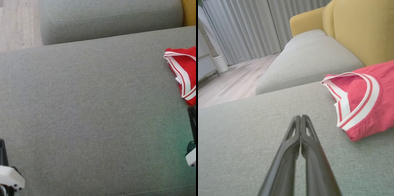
Relative to the point at (200, 137), the point at (223, 51) is further back by 3.60 m.
The point at (275, 41) has a depth from the camera of 3.70 m.
Taking depth into account, the point at (223, 51) and the point at (284, 124) are 4.39 m apart.
Seen from the camera, of the point at (252, 16) and the point at (284, 124) the further one is the point at (252, 16).
Looking through the camera, the point at (318, 12) is about 2.51 m away.
